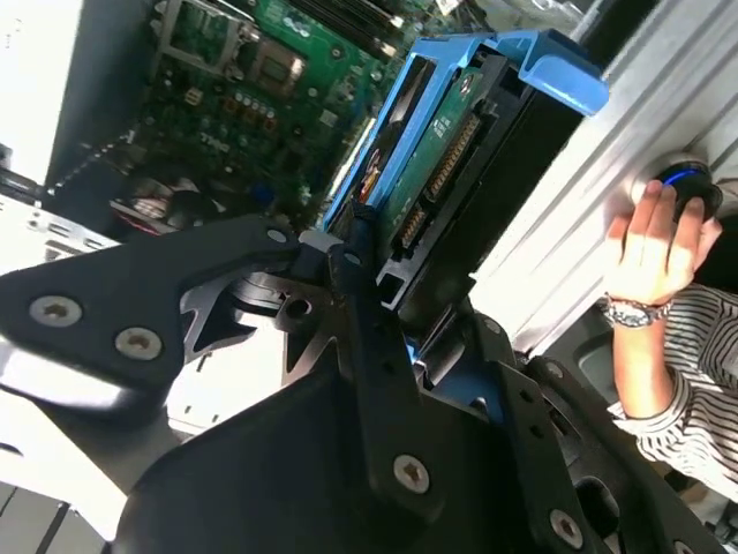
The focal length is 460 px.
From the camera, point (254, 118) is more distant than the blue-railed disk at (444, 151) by 11 in.
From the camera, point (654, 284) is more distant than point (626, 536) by 15 in.
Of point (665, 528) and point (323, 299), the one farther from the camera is point (323, 299).
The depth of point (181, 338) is 3 in.
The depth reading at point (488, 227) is 5 in.
